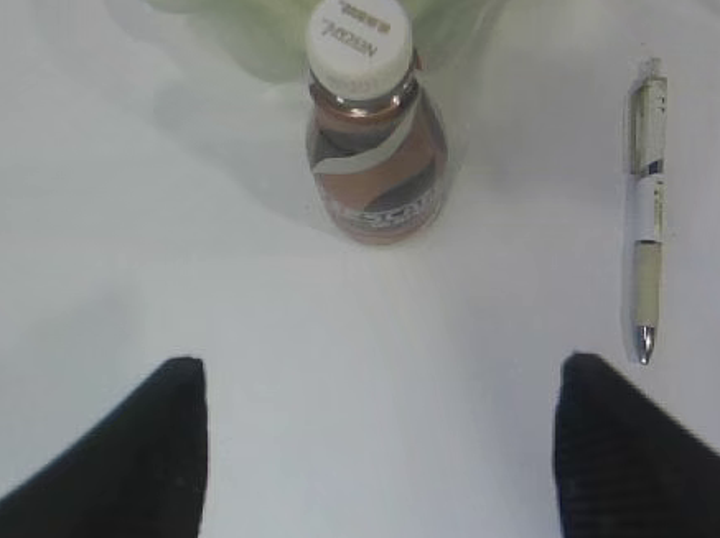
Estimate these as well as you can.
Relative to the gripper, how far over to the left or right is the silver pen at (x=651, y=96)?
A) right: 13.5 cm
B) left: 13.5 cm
A
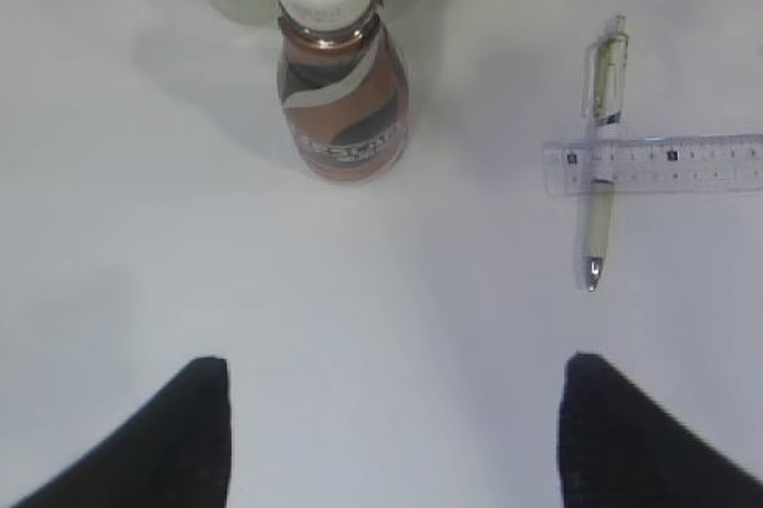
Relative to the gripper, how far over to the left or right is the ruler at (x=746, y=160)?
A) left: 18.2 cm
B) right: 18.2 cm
B
